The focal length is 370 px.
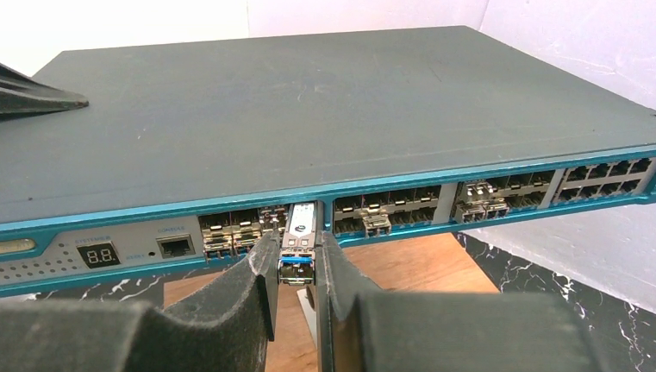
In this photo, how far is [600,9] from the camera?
427 millimetres

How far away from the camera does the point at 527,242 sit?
1.925 feet

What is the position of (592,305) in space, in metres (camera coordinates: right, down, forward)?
(0.366, 0.165, 0.518)

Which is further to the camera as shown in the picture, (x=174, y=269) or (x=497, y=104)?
(x=497, y=104)

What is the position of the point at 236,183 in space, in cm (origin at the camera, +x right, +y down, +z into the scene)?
(-4.5, -0.1, 18.1)

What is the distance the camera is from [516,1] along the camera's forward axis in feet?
1.534

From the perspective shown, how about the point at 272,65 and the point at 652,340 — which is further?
the point at 652,340

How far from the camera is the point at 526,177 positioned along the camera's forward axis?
209 millimetres

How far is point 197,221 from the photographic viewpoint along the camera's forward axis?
0.575 feet

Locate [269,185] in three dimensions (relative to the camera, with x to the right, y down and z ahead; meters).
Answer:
(-0.028, 0.000, 0.180)

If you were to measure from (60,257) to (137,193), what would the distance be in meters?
0.047

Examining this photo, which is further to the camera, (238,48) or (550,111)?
(238,48)

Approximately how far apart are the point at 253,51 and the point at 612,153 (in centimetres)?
29.3

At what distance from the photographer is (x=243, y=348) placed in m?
0.064

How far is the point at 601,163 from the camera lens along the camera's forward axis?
8.19 inches

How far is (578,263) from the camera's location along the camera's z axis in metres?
0.553

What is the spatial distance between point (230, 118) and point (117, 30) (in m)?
0.399

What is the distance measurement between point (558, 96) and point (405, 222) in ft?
0.520

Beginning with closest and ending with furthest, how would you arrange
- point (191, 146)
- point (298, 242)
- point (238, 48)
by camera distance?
point (298, 242) → point (191, 146) → point (238, 48)

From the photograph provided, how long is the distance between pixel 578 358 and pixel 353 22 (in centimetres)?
62.6

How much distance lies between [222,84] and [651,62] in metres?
0.461

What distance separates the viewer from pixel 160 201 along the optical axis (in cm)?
16.9

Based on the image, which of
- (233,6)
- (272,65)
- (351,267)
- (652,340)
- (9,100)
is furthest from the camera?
(233,6)
